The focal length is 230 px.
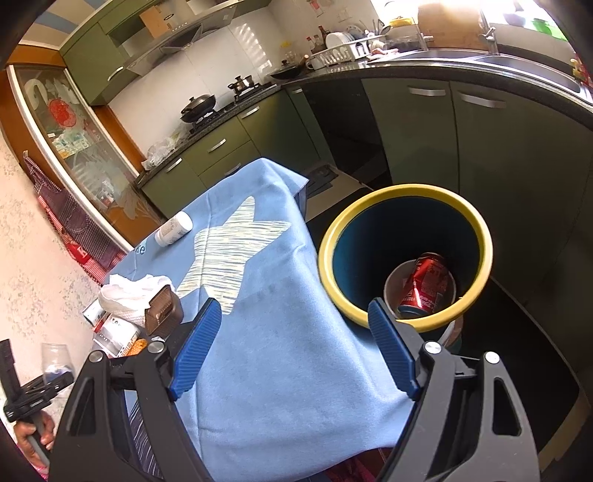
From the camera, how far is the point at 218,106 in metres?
1.638

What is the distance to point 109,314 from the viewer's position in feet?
0.945

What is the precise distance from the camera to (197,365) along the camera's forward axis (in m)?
0.075

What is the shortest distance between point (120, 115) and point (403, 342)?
2.372 meters

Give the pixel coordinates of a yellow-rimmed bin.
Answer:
(406, 193)

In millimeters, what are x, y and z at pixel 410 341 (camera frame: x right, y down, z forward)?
(45, 37, 73)

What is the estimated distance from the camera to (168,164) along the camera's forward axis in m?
1.368

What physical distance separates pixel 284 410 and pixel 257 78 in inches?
87.01

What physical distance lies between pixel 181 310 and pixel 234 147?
144.7 cm

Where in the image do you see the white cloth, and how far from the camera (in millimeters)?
[126, 297], 266 millimeters

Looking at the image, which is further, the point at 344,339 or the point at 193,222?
the point at 193,222

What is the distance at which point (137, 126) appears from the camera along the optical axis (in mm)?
1486

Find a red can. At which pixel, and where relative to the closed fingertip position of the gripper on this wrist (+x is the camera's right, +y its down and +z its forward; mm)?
(426, 284), offset (208, 28, 183)

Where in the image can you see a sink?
(519, 63)

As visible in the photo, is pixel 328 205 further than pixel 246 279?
Yes

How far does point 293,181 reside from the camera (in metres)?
0.505

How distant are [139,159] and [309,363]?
2101mm

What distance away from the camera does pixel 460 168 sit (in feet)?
1.744

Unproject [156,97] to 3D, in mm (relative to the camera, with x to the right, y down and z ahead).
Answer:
(-1197, -1276, 1416)

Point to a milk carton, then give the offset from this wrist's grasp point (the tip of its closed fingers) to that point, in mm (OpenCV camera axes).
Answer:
[115,330], offset (-269, 94, 116)

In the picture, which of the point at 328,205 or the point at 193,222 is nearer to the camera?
the point at 193,222

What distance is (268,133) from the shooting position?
1499mm
